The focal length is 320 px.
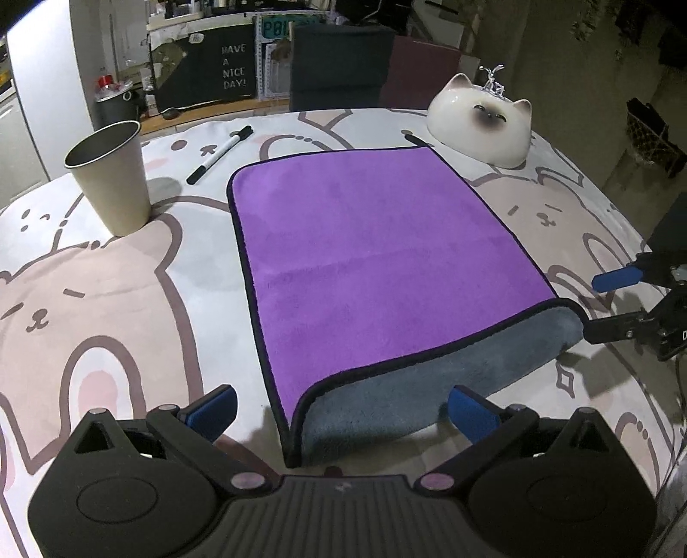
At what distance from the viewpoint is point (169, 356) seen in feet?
0.707

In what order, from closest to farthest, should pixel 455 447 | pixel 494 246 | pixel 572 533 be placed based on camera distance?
1. pixel 572 533
2. pixel 455 447
3. pixel 494 246

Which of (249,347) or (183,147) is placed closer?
(249,347)

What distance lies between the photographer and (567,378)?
0.789ft

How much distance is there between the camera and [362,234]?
0.979 ft

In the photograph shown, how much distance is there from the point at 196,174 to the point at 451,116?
14.65 inches

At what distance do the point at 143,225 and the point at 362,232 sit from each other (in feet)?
0.764

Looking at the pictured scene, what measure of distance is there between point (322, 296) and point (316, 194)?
0.133m

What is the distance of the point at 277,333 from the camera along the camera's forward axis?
9.09 inches

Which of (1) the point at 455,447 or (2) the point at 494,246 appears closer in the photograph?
(1) the point at 455,447

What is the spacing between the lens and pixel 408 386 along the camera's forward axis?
0.206m

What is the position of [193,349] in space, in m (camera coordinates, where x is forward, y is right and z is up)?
(0.221, -0.112, -0.027)

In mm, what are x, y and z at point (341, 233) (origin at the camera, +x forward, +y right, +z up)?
(296, -1, 75)

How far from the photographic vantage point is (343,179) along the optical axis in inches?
13.62

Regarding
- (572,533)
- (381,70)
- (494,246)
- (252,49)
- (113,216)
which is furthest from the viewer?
(252,49)

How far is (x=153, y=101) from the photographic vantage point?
4.543 ft

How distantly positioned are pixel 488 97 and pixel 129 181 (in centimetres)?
48.4

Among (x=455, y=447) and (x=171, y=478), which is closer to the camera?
(x=171, y=478)

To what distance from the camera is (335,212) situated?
31.3 cm

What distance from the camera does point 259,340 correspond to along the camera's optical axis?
0.750 feet

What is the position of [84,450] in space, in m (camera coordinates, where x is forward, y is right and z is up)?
(0.065, -0.076, -0.040)

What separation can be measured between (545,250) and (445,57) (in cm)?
189.8

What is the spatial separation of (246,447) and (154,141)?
467 millimetres
